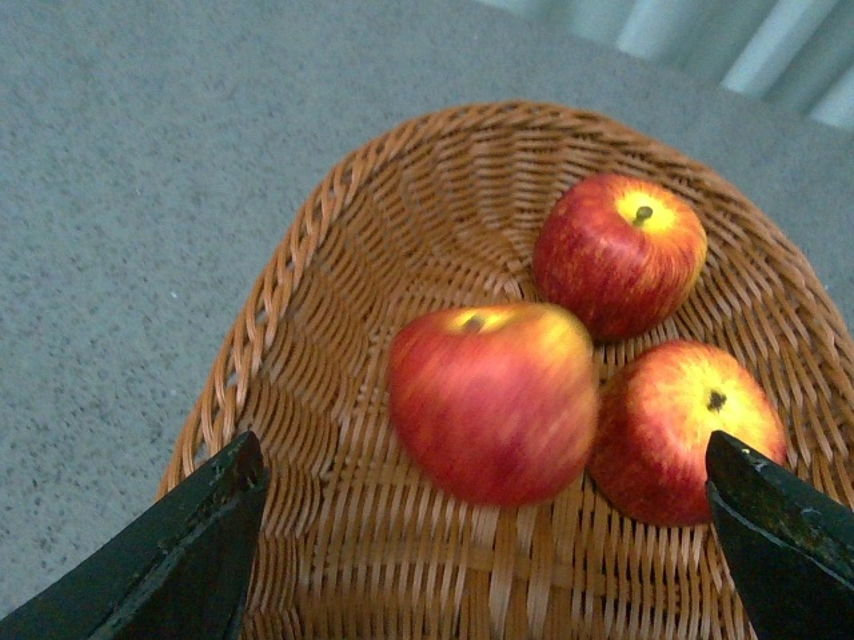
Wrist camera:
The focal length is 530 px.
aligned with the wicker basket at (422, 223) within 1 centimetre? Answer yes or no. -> no
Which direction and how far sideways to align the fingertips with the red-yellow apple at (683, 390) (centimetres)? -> right by 8.4
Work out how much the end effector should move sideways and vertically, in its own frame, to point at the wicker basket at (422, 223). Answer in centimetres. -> left by 1.1 / down by 2.1
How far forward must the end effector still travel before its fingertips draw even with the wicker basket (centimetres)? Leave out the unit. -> 18.6
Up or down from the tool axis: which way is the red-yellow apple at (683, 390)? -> down
